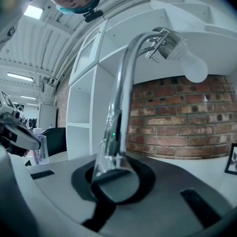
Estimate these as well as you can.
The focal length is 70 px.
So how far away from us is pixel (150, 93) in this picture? 40.6 centimeters.
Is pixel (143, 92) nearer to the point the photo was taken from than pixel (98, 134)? No.
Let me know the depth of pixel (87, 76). 29.8 centimeters.
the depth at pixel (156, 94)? 38.7 centimeters.
